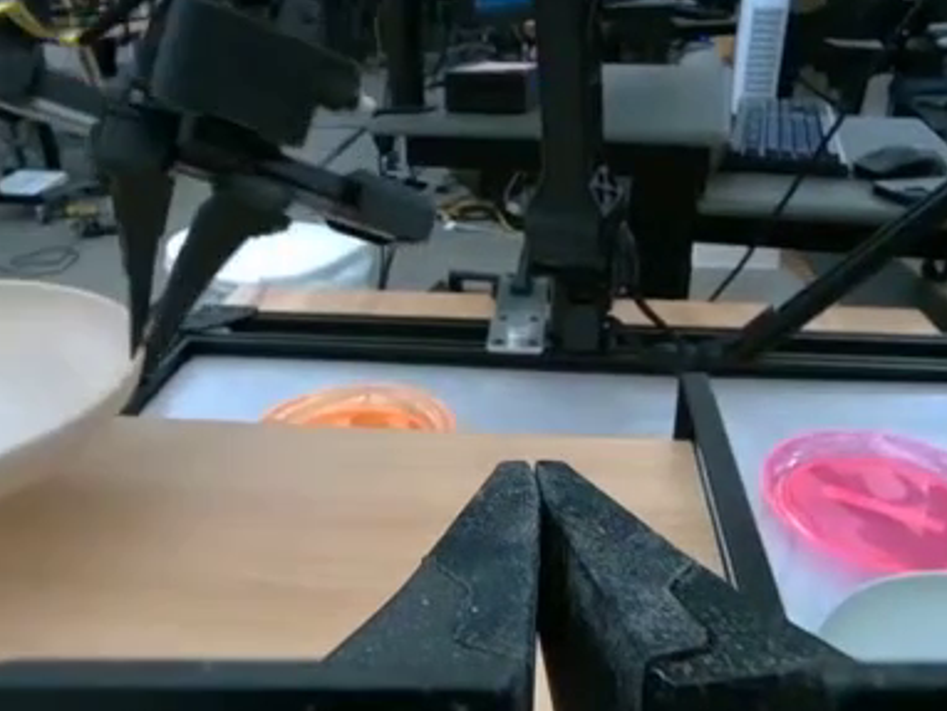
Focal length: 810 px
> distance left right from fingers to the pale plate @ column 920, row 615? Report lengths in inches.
Right: 9.2 inches.
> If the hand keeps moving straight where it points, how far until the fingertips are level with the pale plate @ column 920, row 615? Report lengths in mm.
Approx. 260 millimetres.
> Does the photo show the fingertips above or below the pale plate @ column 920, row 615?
Above.
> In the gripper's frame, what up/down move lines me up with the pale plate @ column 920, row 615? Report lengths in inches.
Down: 8.4 inches.
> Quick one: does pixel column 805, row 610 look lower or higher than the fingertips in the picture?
Lower.
